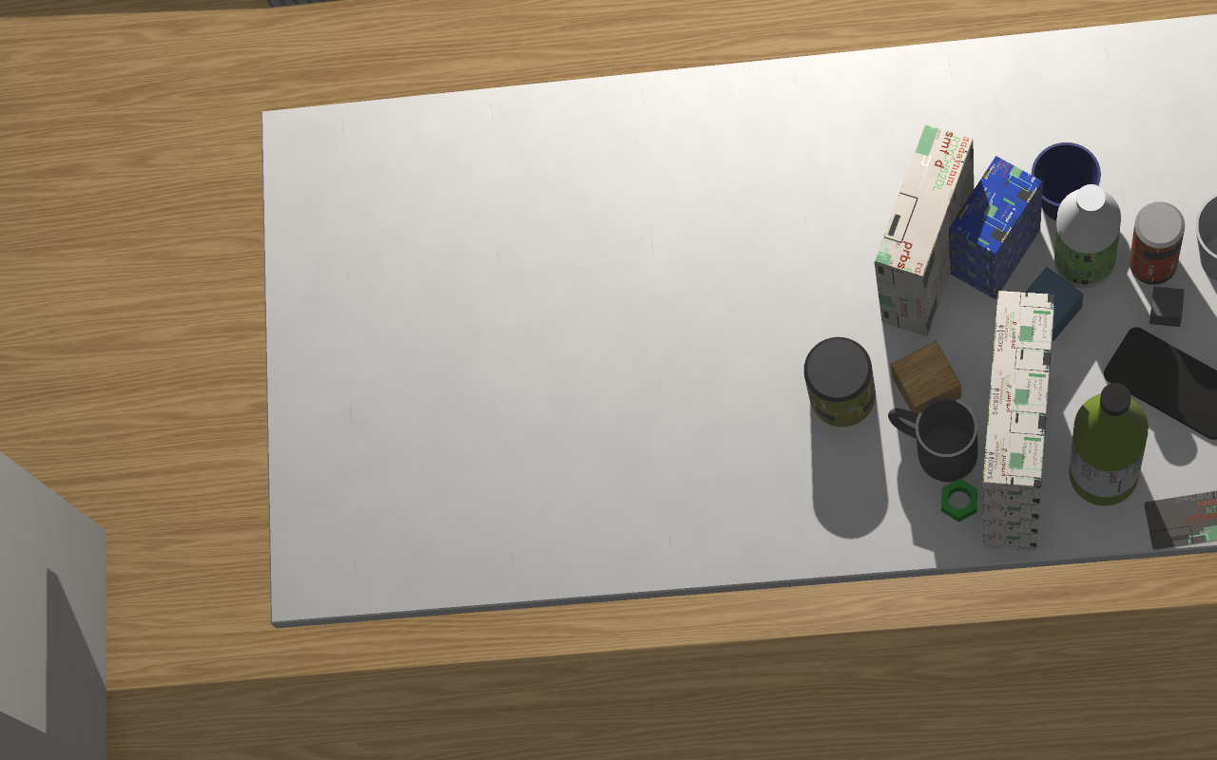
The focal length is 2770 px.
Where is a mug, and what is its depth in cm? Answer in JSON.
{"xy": [942, 437], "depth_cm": 307.2}
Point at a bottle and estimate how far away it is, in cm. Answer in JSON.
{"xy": [1087, 237], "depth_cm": 295.7}
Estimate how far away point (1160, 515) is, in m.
3.018
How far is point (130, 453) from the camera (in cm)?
420.6
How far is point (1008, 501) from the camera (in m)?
2.820
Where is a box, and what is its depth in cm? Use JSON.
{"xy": [995, 227], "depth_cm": 297.1}
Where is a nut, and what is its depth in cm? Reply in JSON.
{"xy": [960, 487], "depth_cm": 303.9}
